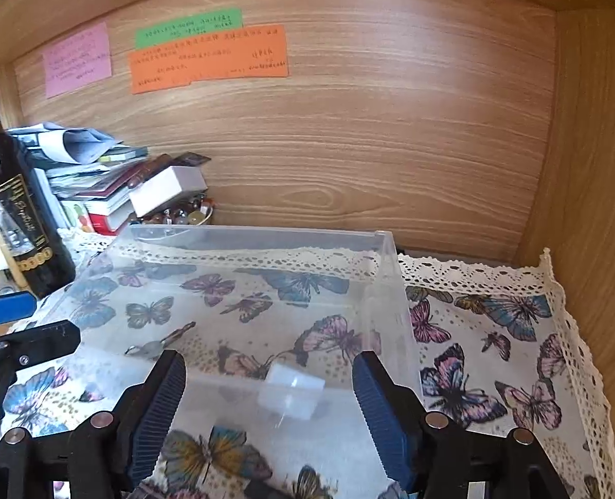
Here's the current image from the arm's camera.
[request] how far away is the point at <42, 136> from the camera in this shot
(in m)
[reply] 0.25 m.
[request] what depth is the point at <341, 142> at
(in m)
[reply] 0.35 m.
[request] depth of the point at <270, 267> relative to the point at <492, 418>, how much more
(in m)
[reply] 0.15 m.
[request] Work out how far the point at <492, 418> is from the point at <436, 476>. (in m)
[reply] 0.19 m.
[request] For the point at <436, 476> and the point at <109, 309>, which is farther from the camera?
[reply] The point at <109, 309>.
[request] Tell me the distance between the camera and the point at <479, 66>. (in m)
[reply] 0.27 m.
[request] Using depth, how far is the point at <109, 309> from the point at <341, 142>? (in m)
[reply] 0.31 m.
